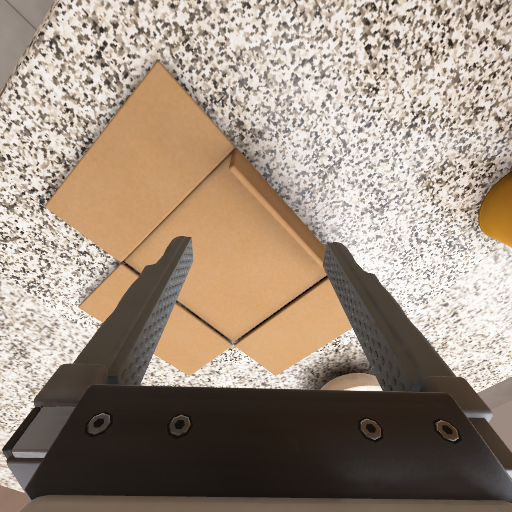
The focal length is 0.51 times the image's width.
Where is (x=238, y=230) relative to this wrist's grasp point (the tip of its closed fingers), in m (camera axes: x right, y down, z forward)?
(-0.025, -0.031, 0.195)

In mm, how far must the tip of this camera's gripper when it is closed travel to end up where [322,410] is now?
118

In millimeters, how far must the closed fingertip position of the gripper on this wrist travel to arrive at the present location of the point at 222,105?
212

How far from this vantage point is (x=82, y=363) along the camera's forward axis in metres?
0.076

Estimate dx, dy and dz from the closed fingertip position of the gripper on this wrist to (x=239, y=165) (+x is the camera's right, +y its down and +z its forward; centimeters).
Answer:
(-1.6, -7.7, 7.2)

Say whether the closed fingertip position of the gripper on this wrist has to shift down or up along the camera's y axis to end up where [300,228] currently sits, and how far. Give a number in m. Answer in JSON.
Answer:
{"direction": "up", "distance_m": 0.027}

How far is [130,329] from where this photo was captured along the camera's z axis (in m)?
0.089

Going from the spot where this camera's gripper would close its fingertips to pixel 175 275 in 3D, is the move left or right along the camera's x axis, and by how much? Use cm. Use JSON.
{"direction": "left", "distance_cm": 4.0}

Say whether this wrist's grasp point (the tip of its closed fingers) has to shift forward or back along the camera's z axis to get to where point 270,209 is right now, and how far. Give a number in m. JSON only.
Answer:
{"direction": "forward", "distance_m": 0.069}

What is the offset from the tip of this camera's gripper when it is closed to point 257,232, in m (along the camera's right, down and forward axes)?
(0.000, -0.029, 0.198)

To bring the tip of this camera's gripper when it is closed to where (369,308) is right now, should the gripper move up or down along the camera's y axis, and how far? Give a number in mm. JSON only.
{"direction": "down", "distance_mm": 23}

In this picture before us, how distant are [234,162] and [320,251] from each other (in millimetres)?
138

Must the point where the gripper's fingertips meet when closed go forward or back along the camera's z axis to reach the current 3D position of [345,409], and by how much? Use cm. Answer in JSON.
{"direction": "back", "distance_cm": 11.2}

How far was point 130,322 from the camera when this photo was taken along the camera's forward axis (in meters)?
0.092

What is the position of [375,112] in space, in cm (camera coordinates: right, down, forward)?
(13.5, -16.2, 30.9)

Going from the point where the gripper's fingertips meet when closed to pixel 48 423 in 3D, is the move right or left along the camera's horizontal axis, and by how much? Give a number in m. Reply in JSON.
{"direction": "left", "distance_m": 0.047}

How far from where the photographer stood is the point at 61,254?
0.376 meters

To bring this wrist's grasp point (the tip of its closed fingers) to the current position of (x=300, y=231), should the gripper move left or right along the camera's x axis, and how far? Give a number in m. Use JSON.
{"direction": "right", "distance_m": 0.044}

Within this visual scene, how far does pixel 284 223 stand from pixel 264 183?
3.12 inches

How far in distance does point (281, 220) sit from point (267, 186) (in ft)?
0.261
